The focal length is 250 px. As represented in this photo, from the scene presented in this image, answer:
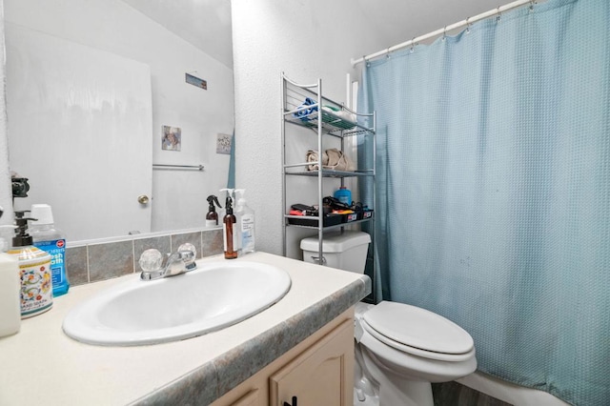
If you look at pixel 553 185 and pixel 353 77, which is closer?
pixel 553 185

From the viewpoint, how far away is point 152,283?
23.0 inches

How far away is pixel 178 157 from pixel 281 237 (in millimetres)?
532

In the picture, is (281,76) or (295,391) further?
(281,76)

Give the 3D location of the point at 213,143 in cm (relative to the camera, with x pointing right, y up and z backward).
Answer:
(-31, 20, -84)

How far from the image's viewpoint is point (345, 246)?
3.74 ft

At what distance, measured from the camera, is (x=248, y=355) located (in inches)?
13.8

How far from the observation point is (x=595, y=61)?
97 cm

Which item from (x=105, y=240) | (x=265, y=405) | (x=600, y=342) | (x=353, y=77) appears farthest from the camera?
(x=353, y=77)

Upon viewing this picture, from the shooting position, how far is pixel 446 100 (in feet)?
4.30

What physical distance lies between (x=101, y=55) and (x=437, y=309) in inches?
66.0

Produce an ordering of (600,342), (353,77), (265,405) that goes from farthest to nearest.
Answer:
(353,77)
(600,342)
(265,405)

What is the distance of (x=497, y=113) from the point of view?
1.17m

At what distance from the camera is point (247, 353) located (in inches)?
13.8

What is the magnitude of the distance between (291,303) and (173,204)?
49 centimetres

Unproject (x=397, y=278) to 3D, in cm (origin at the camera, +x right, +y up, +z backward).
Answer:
(54, -44, -144)

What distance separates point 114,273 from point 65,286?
11cm

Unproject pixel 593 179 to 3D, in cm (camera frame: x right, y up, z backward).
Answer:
(113, 9, -97)

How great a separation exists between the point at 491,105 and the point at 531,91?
0.14 metres

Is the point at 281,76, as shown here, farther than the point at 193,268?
Yes

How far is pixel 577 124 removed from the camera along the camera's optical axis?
1008mm

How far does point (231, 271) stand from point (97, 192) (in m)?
0.38

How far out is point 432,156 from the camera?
1.34 meters
